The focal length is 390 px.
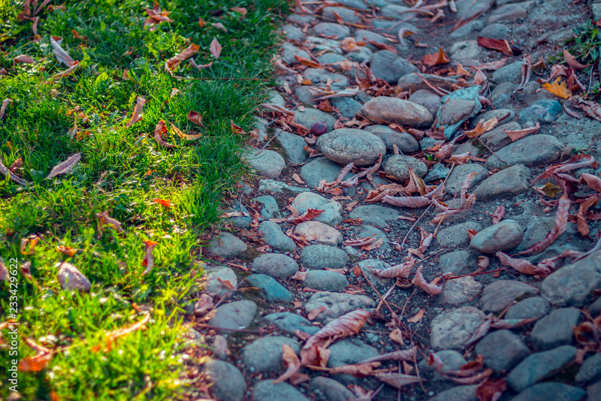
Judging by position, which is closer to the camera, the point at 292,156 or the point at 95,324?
the point at 95,324

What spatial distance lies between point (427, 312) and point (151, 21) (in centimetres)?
322

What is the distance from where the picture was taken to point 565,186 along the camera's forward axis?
2.12 m

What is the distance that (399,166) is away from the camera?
275 centimetres

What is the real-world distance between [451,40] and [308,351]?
3939 millimetres

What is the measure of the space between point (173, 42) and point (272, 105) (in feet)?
3.23

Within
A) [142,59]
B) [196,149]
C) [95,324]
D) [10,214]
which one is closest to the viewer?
[95,324]

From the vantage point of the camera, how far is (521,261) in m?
1.90

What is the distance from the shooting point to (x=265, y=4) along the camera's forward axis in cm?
399

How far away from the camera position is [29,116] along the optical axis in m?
2.56

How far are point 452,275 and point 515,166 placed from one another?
0.92m

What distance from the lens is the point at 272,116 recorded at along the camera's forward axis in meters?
3.11

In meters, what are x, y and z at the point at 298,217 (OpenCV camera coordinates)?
(-0.01, 0.11, 2.39)

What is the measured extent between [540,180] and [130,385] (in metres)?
2.39

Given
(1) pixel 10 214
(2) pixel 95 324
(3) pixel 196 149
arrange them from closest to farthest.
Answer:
(2) pixel 95 324
(1) pixel 10 214
(3) pixel 196 149

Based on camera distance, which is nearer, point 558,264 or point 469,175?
point 558,264

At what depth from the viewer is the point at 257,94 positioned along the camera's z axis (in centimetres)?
309

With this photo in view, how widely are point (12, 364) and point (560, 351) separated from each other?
202 centimetres

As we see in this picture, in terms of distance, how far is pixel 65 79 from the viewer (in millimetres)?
2848

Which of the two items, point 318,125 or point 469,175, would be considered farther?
point 318,125

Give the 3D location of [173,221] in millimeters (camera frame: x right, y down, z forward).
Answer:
(-666, 110, 2053)

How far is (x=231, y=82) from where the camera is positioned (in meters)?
3.02

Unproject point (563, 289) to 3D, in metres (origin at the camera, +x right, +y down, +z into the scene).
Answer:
(1.11, 0.38, 1.66)
